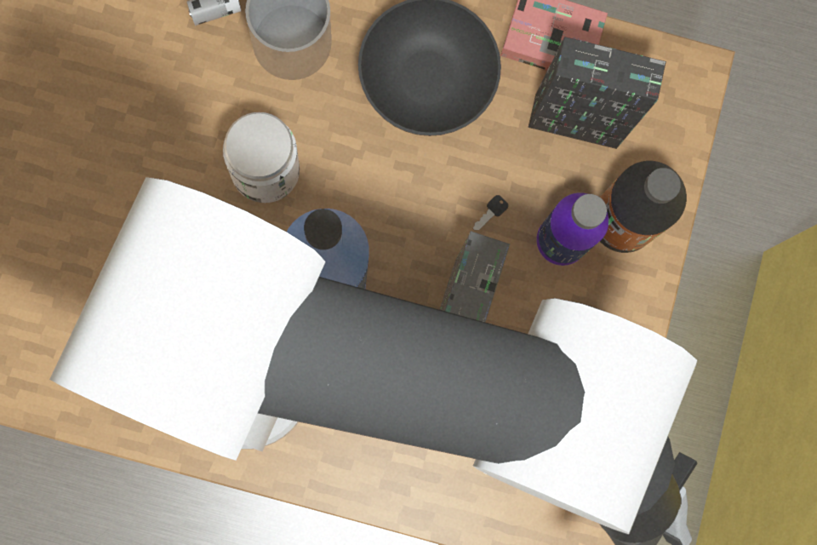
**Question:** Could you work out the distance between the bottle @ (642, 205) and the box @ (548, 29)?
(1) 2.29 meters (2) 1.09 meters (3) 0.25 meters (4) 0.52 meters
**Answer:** 3

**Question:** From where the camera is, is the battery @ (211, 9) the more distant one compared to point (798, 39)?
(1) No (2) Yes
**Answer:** 1

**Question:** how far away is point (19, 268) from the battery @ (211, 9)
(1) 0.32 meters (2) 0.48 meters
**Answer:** 1

